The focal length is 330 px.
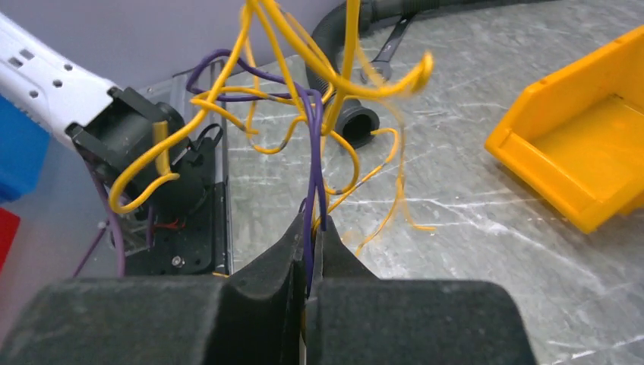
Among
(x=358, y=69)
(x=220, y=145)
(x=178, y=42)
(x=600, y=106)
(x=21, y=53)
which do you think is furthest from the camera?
(x=178, y=42)

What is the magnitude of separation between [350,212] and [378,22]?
0.362 metres

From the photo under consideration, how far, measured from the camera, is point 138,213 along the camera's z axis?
0.378 metres

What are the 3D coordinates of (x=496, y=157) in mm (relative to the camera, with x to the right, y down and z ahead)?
(167, -24, 325)

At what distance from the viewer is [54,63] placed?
270mm

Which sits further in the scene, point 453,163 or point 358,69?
point 358,69

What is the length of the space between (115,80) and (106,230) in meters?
0.302

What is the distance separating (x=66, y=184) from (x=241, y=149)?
0.893 ft

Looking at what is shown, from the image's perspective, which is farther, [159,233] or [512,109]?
[159,233]

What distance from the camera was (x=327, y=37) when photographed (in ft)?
1.596

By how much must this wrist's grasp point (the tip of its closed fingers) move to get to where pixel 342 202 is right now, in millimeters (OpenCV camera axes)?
(22, 5, 214)

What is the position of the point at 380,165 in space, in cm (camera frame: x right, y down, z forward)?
(6.1, -1.8, 38.2)

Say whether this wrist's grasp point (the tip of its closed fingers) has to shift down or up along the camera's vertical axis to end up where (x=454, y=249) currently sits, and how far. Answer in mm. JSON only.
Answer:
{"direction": "down", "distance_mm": 45}

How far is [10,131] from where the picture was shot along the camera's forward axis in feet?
1.565

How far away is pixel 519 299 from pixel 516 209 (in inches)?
3.44

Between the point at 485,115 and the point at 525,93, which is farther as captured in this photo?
the point at 485,115

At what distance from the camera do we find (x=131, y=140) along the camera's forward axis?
11.12 inches

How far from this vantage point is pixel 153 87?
58.3cm

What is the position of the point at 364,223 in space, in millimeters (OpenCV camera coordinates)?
(38, 44, 343)

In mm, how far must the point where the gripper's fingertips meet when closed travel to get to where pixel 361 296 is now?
118

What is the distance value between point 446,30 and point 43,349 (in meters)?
0.576

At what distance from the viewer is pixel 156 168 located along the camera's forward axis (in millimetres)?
305

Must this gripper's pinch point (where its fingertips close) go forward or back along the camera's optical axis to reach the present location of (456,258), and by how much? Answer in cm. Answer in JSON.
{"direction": "forward", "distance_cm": 15.3}

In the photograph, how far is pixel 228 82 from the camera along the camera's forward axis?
54.9 centimetres

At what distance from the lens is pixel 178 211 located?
370 millimetres

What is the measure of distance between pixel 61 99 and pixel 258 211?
206mm

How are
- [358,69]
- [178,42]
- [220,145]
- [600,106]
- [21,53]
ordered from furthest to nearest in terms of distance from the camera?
[178,42]
[358,69]
[220,145]
[600,106]
[21,53]
